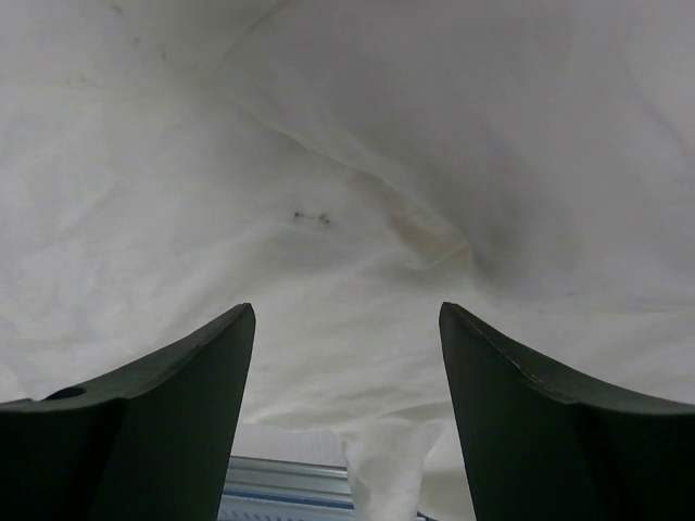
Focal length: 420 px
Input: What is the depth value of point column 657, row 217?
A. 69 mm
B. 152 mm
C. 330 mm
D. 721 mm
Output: B. 152 mm
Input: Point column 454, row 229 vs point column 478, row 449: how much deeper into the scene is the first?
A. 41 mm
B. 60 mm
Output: B. 60 mm
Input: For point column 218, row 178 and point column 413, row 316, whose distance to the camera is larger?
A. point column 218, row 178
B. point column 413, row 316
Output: B. point column 413, row 316
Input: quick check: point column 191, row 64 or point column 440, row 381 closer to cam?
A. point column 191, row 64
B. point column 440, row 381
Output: A. point column 191, row 64
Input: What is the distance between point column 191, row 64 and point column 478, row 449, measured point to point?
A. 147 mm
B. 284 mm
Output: A. 147 mm
